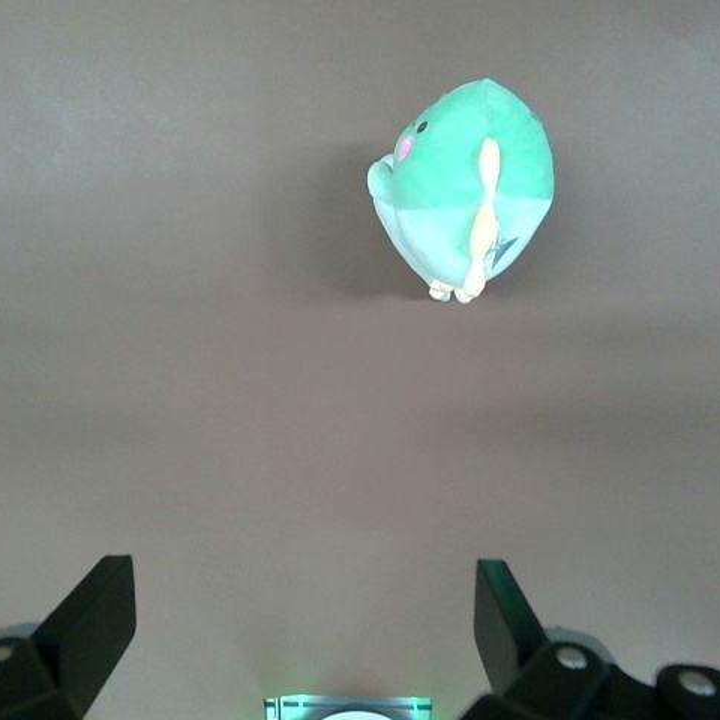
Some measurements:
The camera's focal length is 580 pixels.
Question: The plush is the target. How far do I shift sideways and vertically to align in inches?
Answer: 3.1 inches right, then 5.5 inches up

